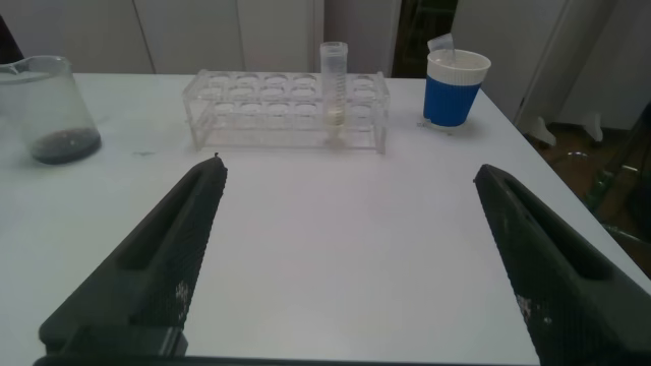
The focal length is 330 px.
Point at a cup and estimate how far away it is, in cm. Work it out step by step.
Position in the image: (455, 72)
Opposite edges: (453, 127), (460, 50)
Span in the image = √((460 - 453)² + (127 - 50)²) = 77 px
Actual span ≈ 10.1 cm
Depth = focal length × actual span / span in the image = 330 × 10.1 / 77 = 43.3 cm
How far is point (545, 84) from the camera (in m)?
1.52
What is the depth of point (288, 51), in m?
1.13
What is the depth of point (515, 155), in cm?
41.6
